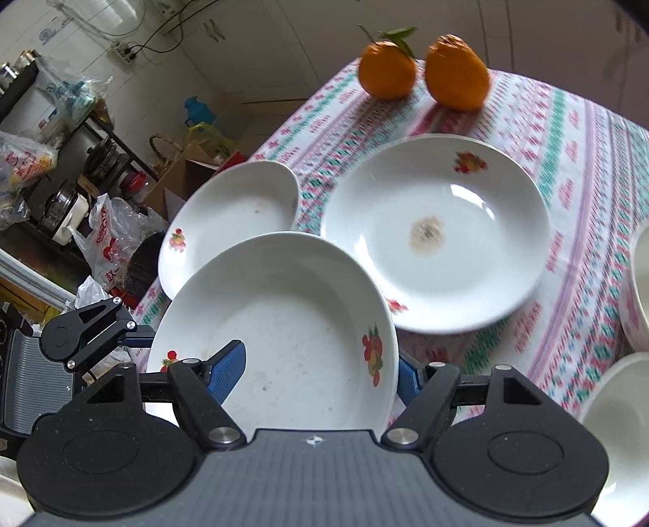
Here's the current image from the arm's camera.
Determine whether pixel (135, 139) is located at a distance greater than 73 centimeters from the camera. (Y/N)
Y.
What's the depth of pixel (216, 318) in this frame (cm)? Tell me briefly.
Pixel (216, 318) sits 19.4 centimeters from the camera.
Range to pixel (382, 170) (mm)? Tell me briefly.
From where the picture was taken, pixel (382, 170) is about 260 millimeters away.
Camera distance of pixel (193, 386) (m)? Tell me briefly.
From where the picture was taken, pixel (193, 386) is about 0.076 meters away.
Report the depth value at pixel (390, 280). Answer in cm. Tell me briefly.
The distance from the camera to pixel (390, 280) is 23.3 centimeters.
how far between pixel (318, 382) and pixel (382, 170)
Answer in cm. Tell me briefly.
A string stretched from pixel (318, 382) to pixel (382, 170) would measure 19.8 centimeters.
